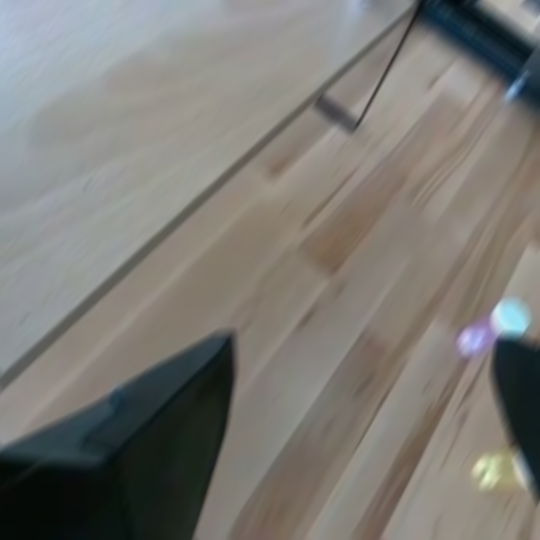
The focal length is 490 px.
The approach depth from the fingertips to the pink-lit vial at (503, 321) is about 22.7 cm.
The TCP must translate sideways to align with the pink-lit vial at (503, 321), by 11.6 cm to the right.
